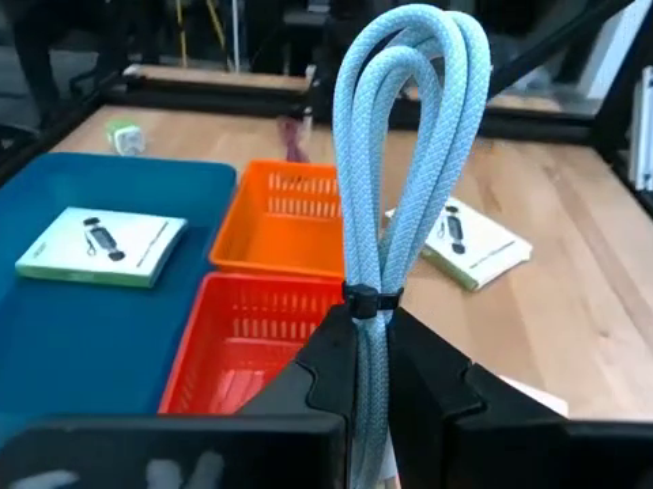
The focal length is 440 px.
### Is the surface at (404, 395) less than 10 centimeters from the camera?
Yes.

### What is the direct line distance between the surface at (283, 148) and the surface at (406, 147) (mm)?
Around 162 millimeters.

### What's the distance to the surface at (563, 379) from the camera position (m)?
Around 0.320 meters.

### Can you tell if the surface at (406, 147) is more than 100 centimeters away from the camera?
No.

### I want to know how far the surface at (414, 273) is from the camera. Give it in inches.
Around 15.6 inches.

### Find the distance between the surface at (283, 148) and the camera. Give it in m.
Around 0.566 meters.

